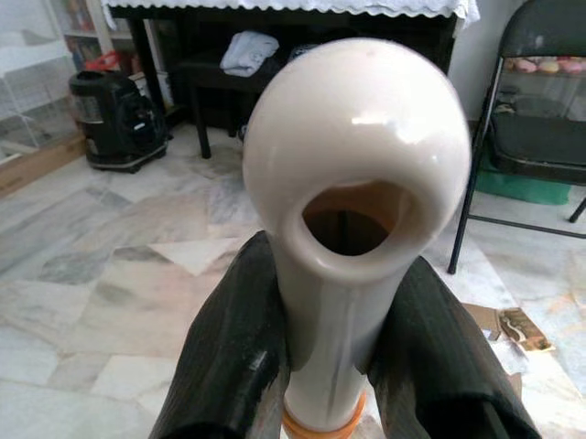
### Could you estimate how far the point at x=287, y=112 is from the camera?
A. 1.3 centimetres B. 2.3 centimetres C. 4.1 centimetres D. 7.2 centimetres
D

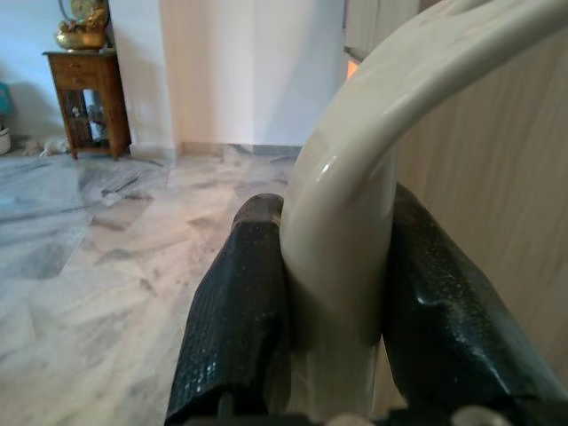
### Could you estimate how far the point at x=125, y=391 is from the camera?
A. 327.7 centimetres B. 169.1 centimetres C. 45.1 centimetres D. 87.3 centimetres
D

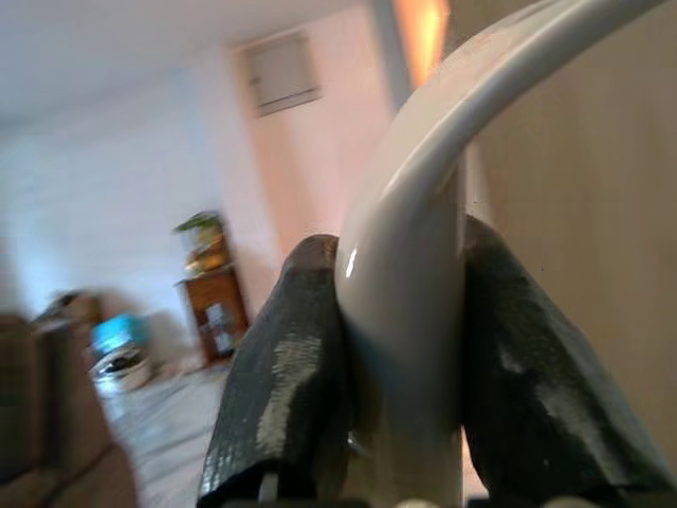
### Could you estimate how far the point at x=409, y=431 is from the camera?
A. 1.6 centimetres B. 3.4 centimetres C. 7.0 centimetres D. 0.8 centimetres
C

